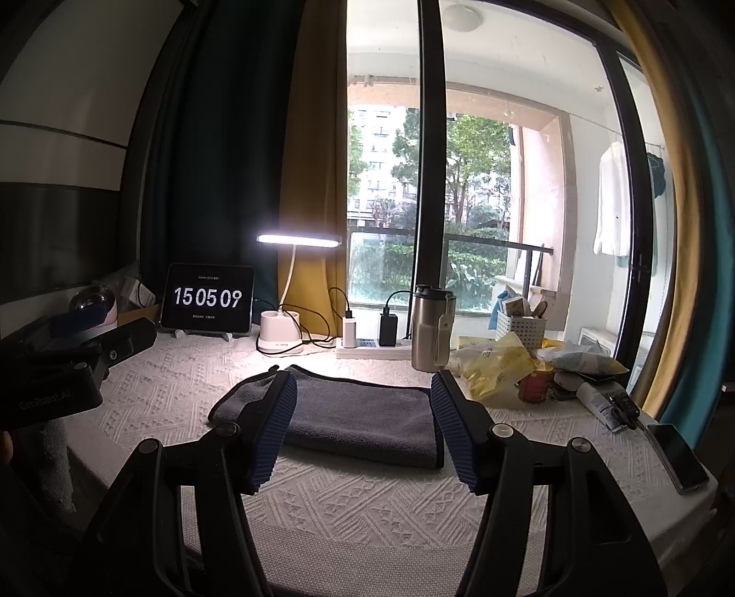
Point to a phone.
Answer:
[678,455]

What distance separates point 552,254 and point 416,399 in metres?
2.298

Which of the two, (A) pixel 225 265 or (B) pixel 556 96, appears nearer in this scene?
(A) pixel 225 265

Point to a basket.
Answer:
(521, 328)

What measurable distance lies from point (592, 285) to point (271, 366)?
8.261 feet

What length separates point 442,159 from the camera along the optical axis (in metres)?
0.693

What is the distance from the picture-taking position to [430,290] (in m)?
0.538

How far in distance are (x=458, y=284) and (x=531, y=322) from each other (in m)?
2.060

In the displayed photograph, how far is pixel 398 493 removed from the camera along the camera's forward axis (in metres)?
0.238

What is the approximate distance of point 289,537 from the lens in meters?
0.172

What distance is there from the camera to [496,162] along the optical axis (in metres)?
2.362

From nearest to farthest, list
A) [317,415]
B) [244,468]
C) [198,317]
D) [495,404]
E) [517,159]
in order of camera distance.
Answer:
[244,468] < [317,415] < [495,404] < [198,317] < [517,159]

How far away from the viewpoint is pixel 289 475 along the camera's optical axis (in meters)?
0.254

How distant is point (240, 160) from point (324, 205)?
286 mm

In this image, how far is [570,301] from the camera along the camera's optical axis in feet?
6.313

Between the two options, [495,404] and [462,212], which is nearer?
[495,404]

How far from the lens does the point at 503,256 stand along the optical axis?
249.8 cm

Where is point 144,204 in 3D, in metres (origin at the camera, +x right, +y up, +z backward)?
(-0.642, 0.282, -0.613)

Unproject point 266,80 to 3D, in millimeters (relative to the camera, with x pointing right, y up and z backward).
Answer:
(-257, 582, -548)
